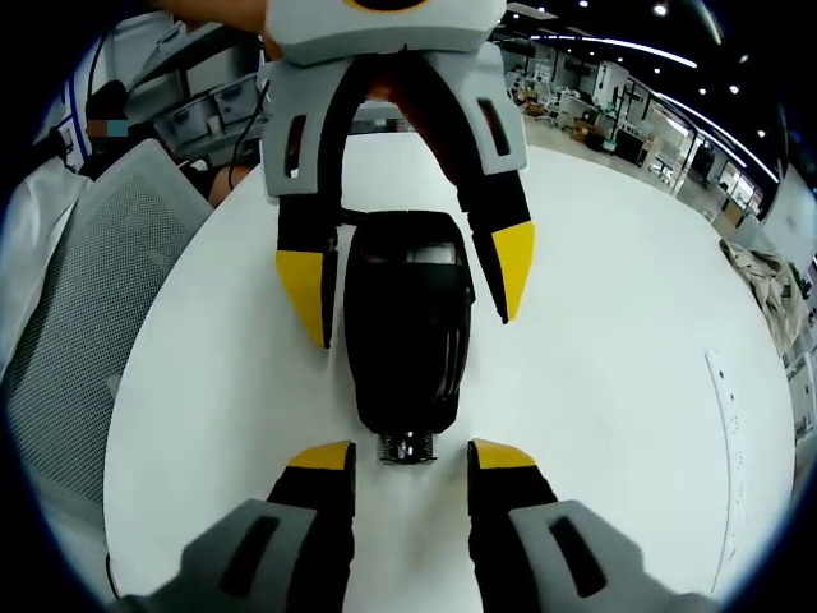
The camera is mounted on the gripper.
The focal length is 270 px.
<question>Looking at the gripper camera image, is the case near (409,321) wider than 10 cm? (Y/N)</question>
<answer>N</answer>
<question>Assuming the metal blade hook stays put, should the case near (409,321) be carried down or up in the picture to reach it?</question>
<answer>down</answer>
